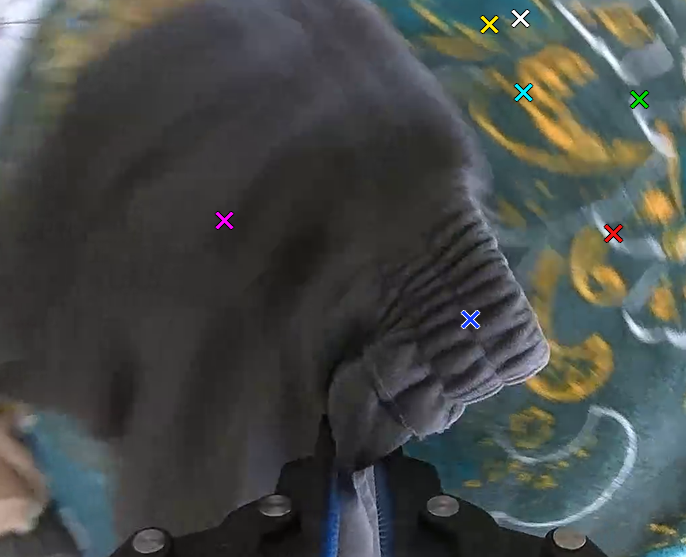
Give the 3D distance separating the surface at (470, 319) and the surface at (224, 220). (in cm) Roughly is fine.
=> 10 cm
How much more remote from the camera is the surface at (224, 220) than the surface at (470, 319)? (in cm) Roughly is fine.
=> 5 cm
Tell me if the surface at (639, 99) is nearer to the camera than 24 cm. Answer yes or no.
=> yes
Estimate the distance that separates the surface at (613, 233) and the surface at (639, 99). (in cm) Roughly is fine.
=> 7 cm
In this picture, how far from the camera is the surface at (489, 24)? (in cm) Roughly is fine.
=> 17 cm
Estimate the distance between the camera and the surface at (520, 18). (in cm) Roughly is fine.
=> 16 cm
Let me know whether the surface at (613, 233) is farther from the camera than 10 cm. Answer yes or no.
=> yes
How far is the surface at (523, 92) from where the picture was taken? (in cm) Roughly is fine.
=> 17 cm
